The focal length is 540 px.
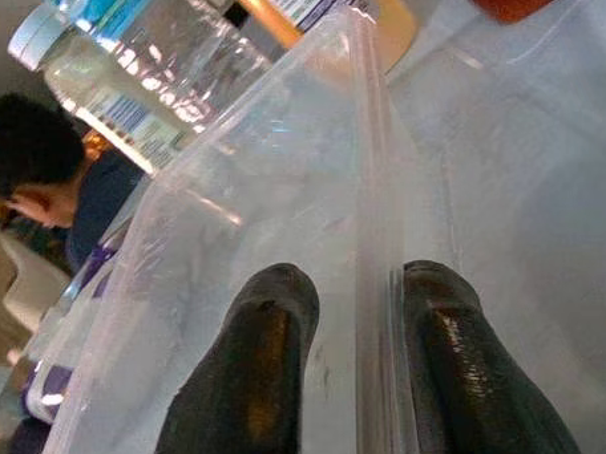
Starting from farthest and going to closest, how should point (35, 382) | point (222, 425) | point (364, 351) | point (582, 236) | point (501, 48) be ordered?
point (35, 382) → point (501, 48) → point (582, 236) → point (364, 351) → point (222, 425)

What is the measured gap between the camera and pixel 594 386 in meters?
0.089

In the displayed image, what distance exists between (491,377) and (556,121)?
0.320 ft

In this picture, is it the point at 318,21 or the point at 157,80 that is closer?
the point at 318,21

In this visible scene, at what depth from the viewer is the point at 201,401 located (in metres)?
0.064

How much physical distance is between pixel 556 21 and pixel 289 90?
9.9cm

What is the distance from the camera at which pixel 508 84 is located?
6.59 inches

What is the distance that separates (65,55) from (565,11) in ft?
0.933

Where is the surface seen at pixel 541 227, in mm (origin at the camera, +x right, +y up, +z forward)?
(55, 0, 123)

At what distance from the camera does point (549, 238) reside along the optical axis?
0.119 m

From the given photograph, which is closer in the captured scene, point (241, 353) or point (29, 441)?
point (241, 353)

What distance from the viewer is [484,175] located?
0.148m

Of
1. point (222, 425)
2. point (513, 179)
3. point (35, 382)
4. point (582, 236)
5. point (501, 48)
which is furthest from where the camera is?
point (35, 382)

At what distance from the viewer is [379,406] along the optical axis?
8.0cm

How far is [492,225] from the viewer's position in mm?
134

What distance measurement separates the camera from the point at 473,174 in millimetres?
152

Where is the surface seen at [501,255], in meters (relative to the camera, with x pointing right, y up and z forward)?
(0.047, -0.007, 0.125)

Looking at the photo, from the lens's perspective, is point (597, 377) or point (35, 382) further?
point (35, 382)

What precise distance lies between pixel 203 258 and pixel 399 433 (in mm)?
173

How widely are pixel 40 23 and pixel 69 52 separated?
22 millimetres

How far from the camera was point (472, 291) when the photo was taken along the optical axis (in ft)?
0.320

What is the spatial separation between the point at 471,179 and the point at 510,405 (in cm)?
9.6

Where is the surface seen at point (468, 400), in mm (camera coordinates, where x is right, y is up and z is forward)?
(20, -21, 64)
